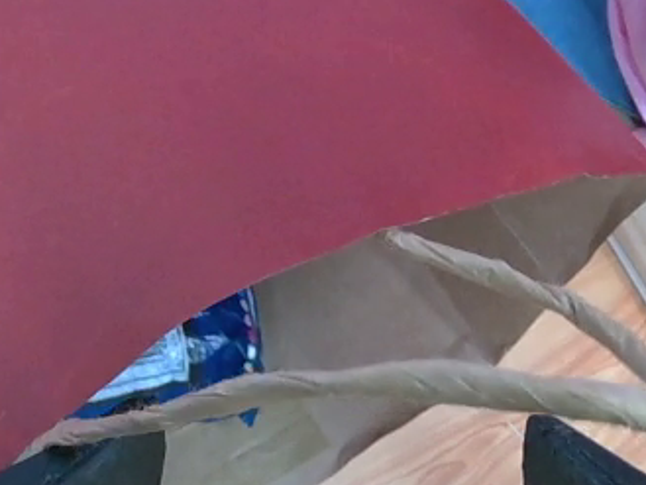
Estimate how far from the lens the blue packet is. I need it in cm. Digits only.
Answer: 28.6
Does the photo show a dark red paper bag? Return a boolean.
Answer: true
